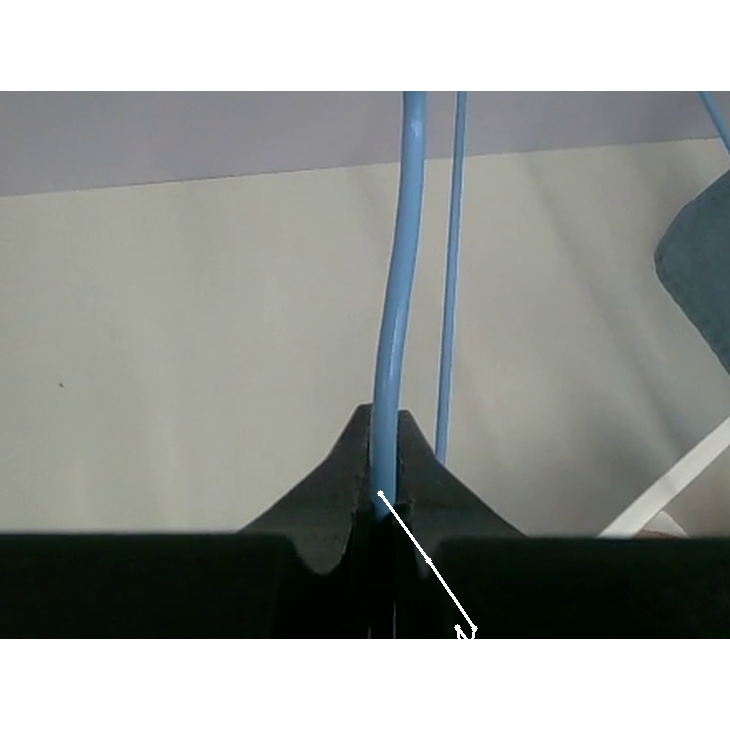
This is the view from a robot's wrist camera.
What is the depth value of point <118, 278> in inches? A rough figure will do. 22
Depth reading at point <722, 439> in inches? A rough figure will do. 15
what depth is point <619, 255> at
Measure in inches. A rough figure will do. 25
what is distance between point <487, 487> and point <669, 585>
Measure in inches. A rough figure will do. 20
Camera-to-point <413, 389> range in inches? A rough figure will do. 22
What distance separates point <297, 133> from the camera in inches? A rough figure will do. 23
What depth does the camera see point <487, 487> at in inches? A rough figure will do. 21
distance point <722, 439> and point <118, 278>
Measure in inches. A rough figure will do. 18
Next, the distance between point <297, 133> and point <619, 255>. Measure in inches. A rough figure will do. 14
